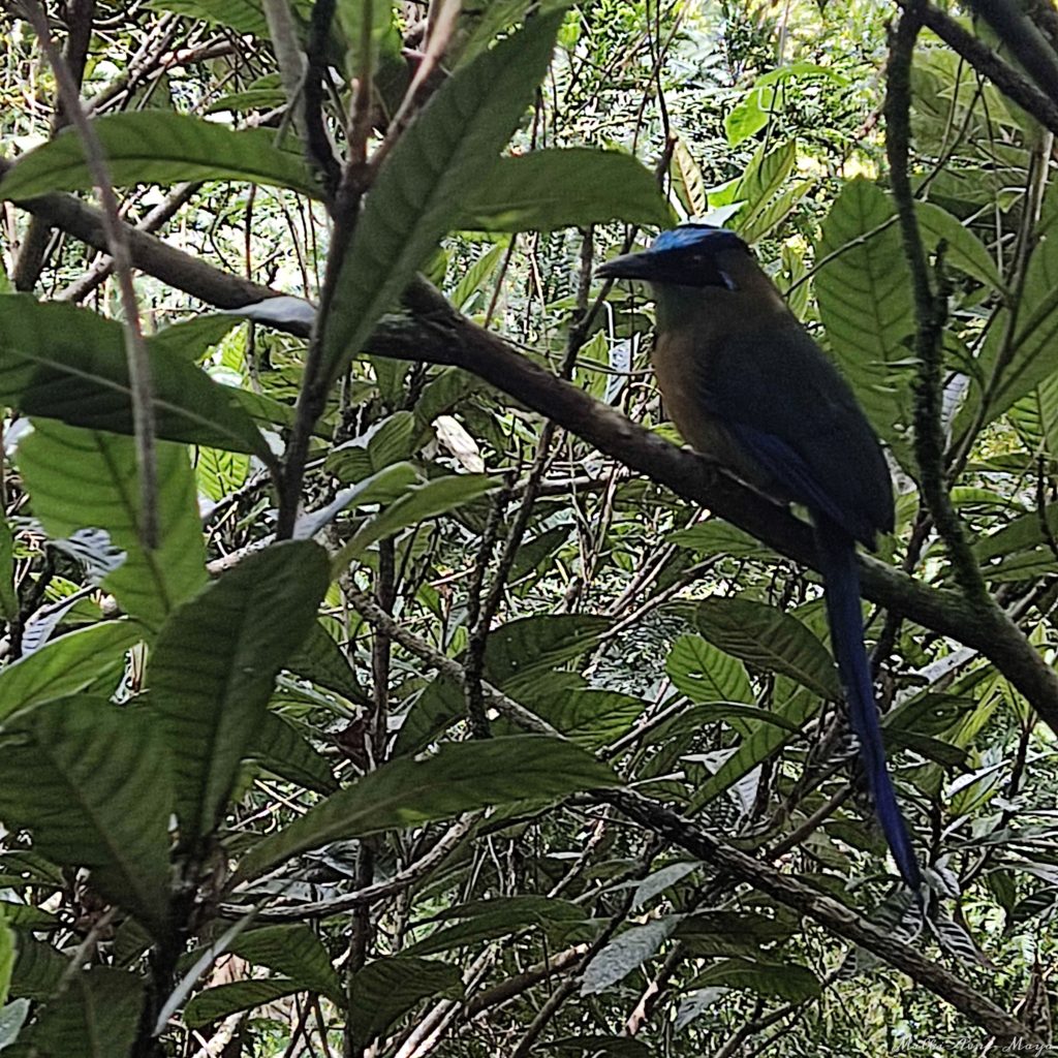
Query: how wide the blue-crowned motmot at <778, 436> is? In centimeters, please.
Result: Roughly 9 centimeters.
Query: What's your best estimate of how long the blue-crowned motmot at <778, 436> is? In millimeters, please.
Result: Approximately 400 millimeters.
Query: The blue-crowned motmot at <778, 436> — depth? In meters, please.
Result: It's about 1.15 meters away.
